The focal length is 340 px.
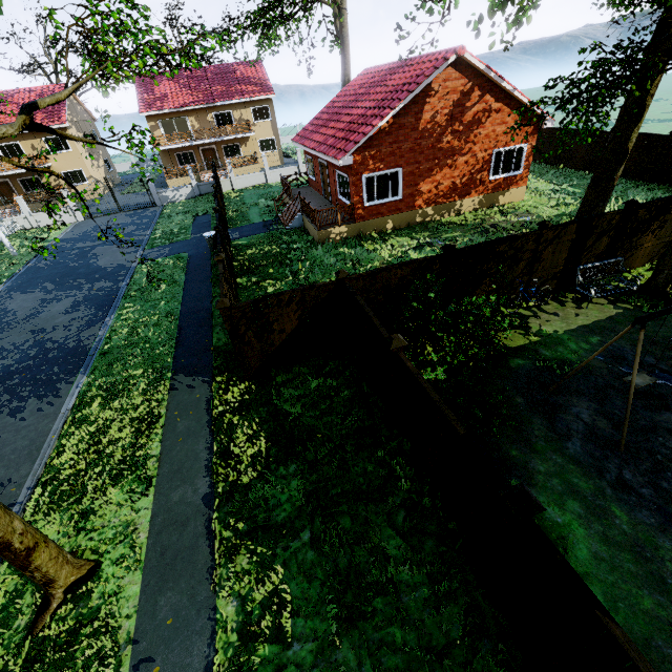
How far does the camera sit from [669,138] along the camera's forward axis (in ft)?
56.6

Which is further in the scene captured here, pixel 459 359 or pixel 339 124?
pixel 339 124

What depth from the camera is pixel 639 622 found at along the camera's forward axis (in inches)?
176

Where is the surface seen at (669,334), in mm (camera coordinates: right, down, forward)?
(8837, -42, 8906)

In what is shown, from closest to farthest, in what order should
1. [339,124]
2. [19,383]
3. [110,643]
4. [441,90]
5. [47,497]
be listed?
[110,643] < [47,497] < [19,383] < [441,90] < [339,124]

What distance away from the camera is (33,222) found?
27.3 meters

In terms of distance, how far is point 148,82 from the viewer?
34.8 m

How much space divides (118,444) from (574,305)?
1334 cm

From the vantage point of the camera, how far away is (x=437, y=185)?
16.9 m

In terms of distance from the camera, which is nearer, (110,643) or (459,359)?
(110,643)

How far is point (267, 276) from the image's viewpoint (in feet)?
47.1

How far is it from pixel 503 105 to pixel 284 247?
12.3 metres

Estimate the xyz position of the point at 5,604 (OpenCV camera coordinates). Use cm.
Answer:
(-569, 462, 579)

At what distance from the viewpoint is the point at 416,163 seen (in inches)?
630

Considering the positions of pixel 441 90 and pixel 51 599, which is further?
pixel 441 90

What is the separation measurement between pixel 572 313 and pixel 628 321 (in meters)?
1.33

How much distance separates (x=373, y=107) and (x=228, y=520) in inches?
680

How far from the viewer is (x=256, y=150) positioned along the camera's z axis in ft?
125

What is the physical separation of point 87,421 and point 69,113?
40503mm

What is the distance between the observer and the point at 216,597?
5414mm

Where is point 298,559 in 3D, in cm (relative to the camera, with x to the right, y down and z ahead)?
(-63, 376, 566)

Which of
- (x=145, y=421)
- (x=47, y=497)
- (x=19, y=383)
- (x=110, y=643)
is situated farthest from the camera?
(x=19, y=383)

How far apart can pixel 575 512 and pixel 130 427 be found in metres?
9.76
